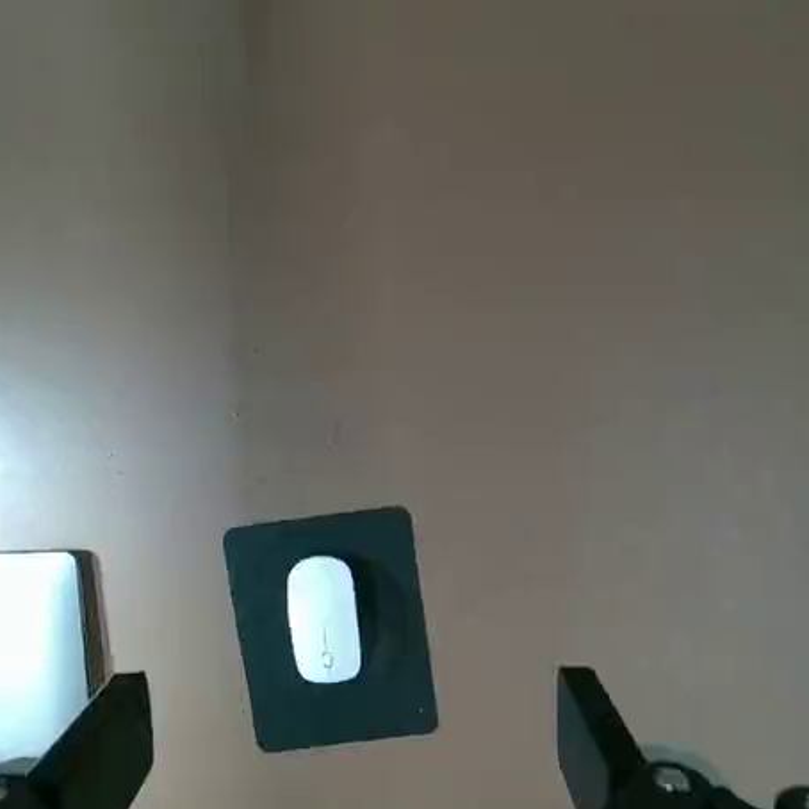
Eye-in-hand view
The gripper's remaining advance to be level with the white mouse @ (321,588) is 0.42 meters.
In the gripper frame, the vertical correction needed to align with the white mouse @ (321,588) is 0.13 meters down.
